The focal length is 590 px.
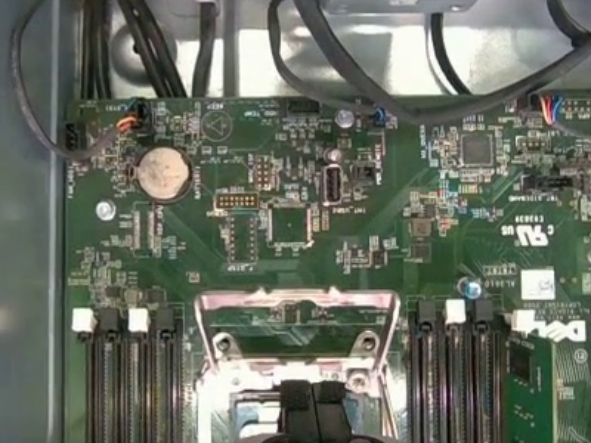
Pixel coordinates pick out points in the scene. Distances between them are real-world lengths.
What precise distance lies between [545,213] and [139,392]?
17.2cm

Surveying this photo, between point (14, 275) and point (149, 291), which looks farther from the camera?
point (149, 291)

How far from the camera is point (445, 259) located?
0.760ft

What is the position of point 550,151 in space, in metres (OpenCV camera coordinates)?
(0.100, -0.028, 0.232)

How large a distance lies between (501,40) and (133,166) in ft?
0.525

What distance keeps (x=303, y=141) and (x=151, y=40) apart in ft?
0.253

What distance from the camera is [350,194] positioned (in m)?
0.230

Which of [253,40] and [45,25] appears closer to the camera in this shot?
[45,25]

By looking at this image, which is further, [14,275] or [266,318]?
[266,318]

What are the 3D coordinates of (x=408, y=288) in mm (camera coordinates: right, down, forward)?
(44, 26, 231)

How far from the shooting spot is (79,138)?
0.724ft

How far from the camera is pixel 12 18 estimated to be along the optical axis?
18.6 cm

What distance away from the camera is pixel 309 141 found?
23.0cm

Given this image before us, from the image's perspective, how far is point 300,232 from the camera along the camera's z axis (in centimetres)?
23.0

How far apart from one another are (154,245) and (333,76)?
100 mm

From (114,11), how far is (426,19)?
13.2cm

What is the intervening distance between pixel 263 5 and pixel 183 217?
96mm

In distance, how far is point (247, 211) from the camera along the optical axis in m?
0.230

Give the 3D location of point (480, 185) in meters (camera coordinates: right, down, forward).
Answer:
(0.073, -0.014, 0.232)

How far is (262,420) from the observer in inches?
8.82

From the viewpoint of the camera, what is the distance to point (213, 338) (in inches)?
9.02
